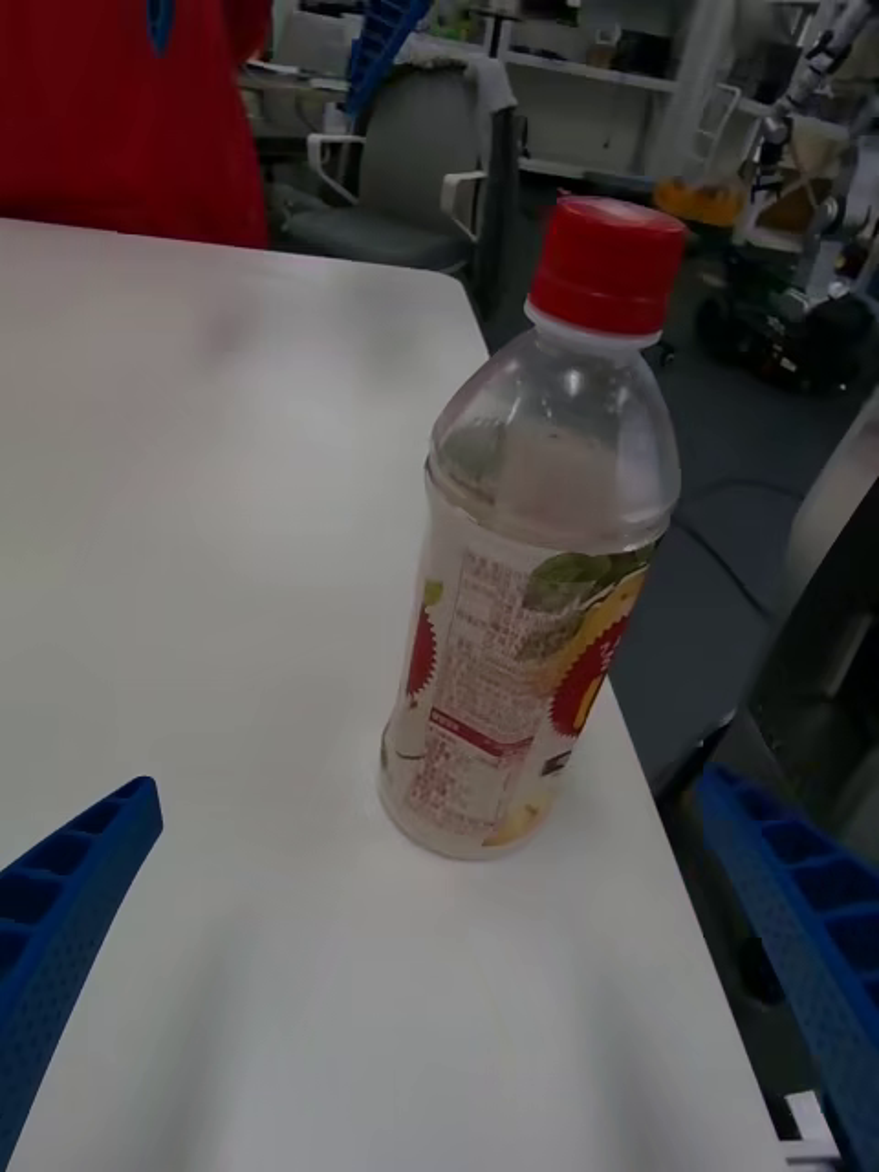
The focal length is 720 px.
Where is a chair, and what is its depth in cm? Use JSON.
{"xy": [394, 165], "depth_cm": 263.5}
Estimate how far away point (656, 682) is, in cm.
148.3
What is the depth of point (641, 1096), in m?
0.209
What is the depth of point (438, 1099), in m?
0.200
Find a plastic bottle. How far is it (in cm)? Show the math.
Pixel: (531, 550)
Edges: (430, 511), (653, 555)
Apparent size = sqrt((653 - 430)^2 + (555 - 511)^2) = 227 px
Actual size ≈ 5.9 cm
Depth = focal length * actual size / apparent size = 720 * 5.9 / 227 = 18.7 cm
